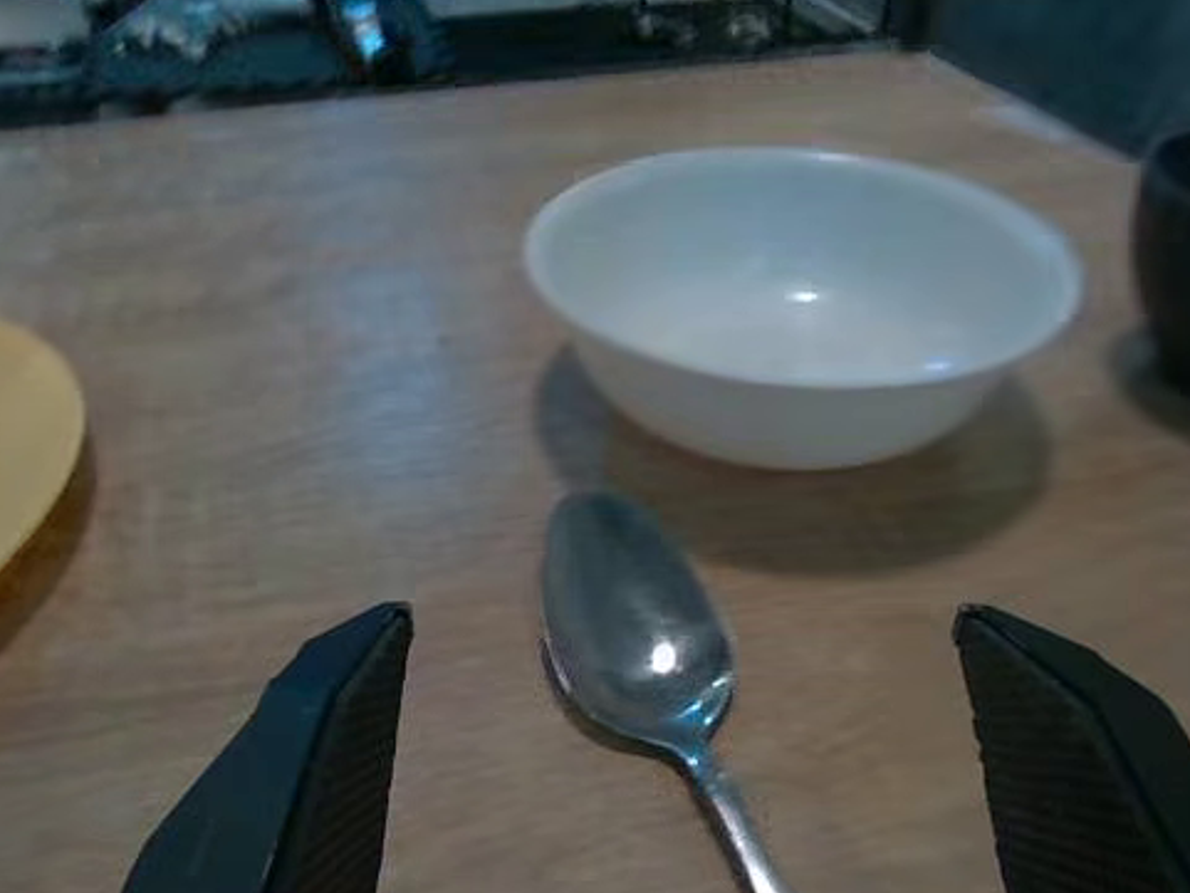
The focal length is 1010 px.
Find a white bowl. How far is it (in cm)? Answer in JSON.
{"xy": [802, 298], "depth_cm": 31.6}
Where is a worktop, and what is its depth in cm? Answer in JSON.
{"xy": [280, 221], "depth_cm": 39.4}
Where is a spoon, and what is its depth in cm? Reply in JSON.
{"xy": [649, 646], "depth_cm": 20.0}
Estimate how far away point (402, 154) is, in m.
0.45
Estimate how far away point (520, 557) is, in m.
0.24
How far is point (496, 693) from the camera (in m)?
0.20
